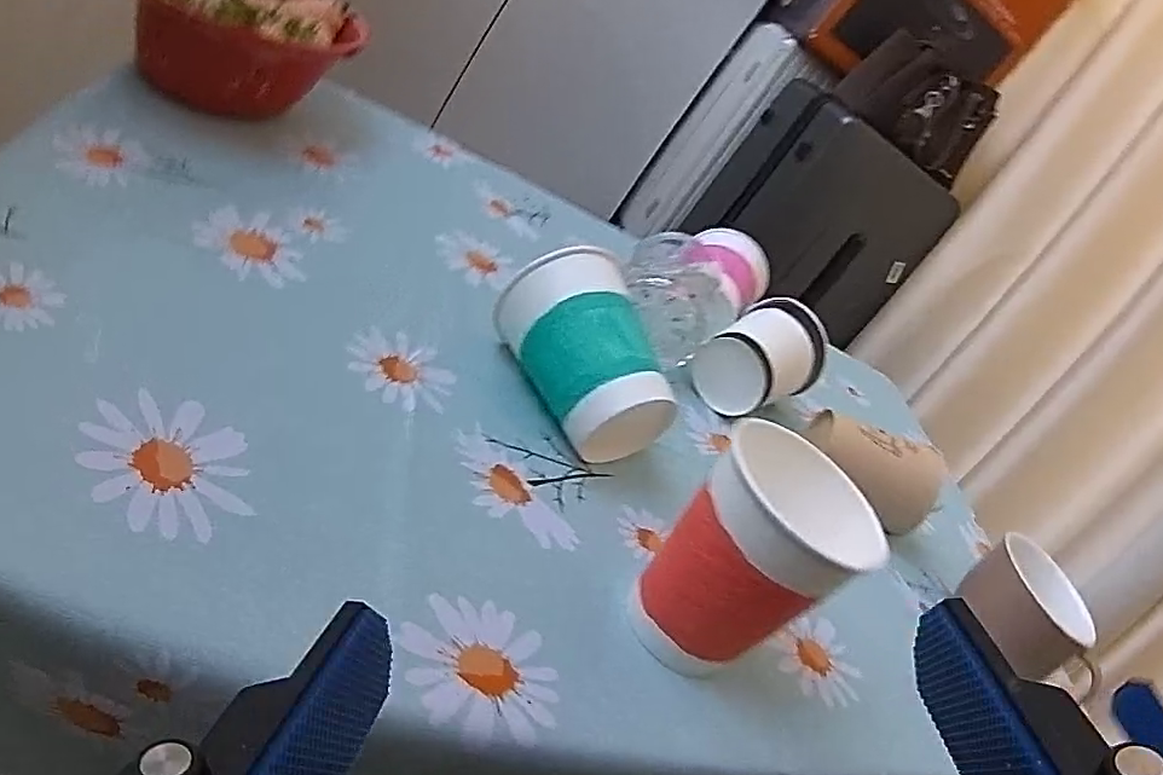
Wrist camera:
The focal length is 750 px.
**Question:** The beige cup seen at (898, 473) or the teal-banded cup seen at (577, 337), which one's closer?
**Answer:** teal-banded cup

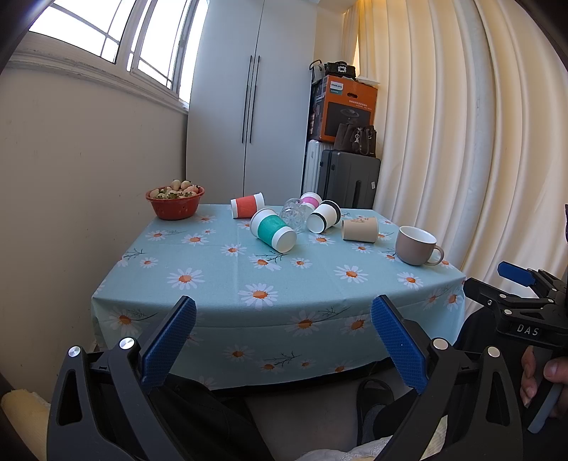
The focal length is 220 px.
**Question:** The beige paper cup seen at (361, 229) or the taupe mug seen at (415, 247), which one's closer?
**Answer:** taupe mug

